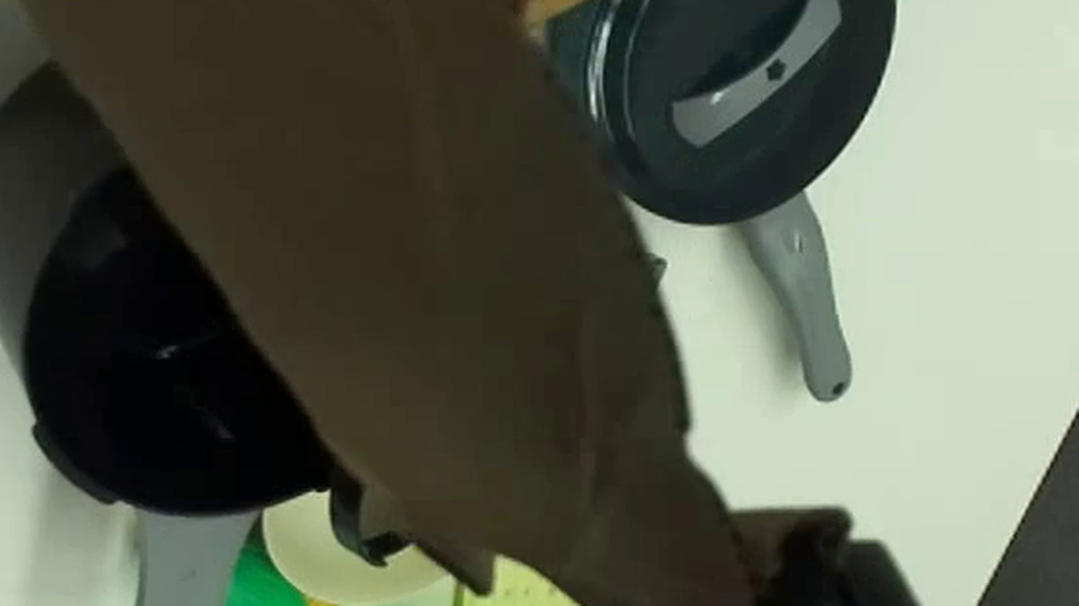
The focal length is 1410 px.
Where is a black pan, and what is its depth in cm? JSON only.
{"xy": [170, 427], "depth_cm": 37.6}
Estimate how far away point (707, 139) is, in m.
0.443
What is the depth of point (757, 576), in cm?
15.7
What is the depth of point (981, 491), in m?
0.647
